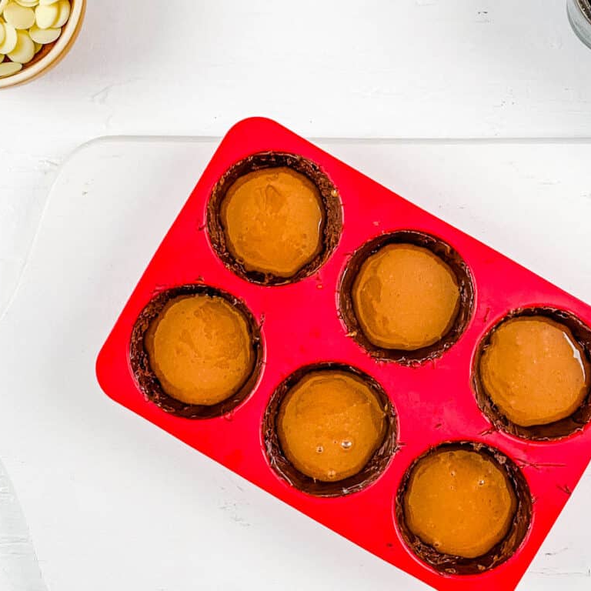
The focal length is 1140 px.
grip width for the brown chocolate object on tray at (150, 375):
7 cm.
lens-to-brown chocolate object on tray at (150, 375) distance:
59 cm.
